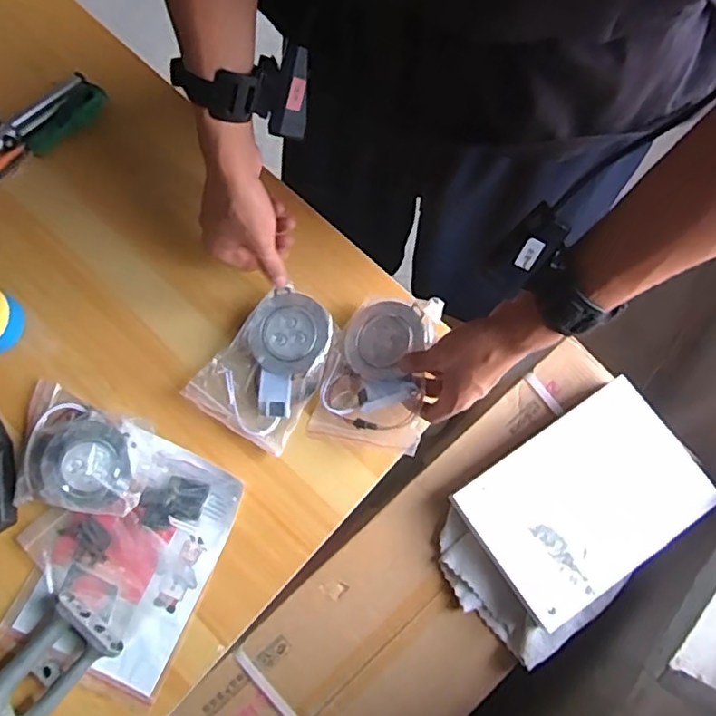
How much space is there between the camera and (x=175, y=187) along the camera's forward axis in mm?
670

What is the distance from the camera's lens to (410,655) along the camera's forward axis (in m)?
0.794

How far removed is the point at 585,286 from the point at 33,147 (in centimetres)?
58.5

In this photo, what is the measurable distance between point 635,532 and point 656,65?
0.569m

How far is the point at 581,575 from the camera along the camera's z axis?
752mm

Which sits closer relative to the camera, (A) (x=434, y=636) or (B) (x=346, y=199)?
(B) (x=346, y=199)

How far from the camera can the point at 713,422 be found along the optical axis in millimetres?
1007

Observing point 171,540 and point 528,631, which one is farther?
point 528,631

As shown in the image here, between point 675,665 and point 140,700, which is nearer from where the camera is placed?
point 140,700

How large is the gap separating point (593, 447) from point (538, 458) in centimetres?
7.5

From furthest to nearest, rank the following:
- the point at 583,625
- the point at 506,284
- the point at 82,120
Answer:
the point at 583,625 > the point at 82,120 > the point at 506,284

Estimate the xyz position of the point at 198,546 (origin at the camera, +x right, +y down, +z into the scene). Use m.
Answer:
(-0.151, 0.179, 0.572)

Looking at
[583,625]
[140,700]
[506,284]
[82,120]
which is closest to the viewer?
[506,284]

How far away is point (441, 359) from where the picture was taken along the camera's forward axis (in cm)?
51.1

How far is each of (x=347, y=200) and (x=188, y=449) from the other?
1.043ft

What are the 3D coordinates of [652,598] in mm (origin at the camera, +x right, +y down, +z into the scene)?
(385, 315, 788)

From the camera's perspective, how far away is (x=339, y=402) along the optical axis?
0.601 metres

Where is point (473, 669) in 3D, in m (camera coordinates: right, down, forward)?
(0.150, 0.405, 0.784)

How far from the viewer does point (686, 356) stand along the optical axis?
4.131 feet

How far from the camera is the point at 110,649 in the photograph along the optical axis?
1.755 ft

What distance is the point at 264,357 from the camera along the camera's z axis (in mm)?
592

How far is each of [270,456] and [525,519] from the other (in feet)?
1.216

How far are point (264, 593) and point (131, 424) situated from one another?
0.663ft
